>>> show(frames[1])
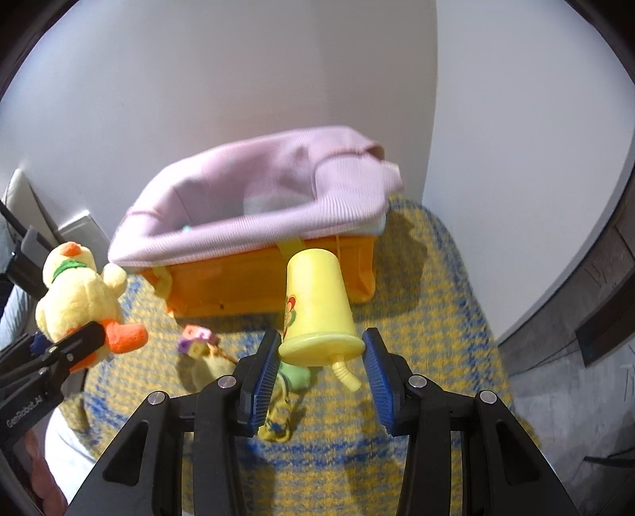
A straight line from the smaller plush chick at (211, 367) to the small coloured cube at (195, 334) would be 7 cm long.
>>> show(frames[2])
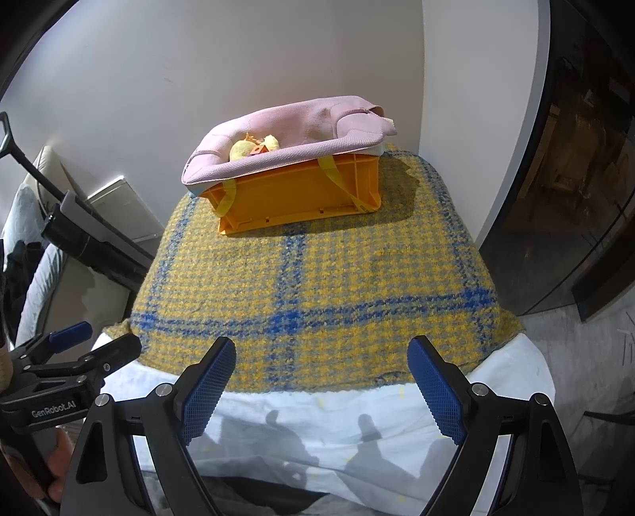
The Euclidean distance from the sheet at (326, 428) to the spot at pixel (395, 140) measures 61 cm.
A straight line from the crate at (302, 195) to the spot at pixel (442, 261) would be 23 cm long.
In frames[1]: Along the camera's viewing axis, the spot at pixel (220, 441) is 5 cm out.
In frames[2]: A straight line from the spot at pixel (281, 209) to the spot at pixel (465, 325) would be 33 cm long.
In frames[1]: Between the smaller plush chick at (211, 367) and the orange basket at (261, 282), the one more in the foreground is the smaller plush chick.
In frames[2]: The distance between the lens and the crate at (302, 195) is 37 cm.
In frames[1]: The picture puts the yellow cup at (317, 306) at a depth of 11 cm.
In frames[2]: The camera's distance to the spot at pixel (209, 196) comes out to 33 cm.
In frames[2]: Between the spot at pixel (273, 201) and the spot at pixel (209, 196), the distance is 10 cm.
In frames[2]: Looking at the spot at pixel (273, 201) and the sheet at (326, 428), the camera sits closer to the sheet at (326, 428).
